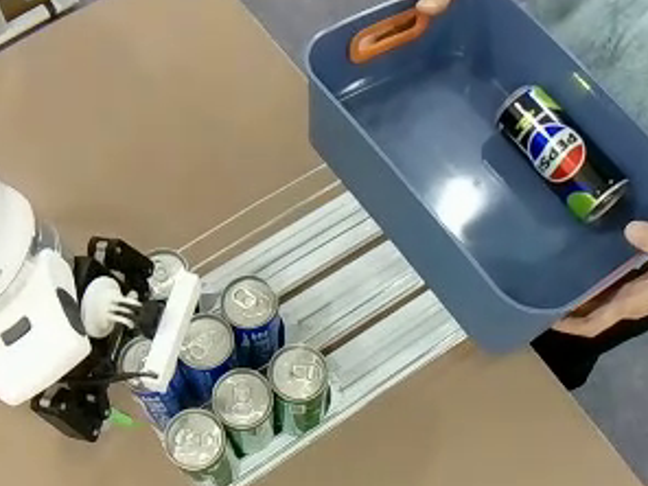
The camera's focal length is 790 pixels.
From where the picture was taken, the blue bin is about 709 millimetres away.
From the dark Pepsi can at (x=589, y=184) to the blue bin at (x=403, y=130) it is 175 millimetres.
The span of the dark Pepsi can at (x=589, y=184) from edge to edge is 50 millimetres.
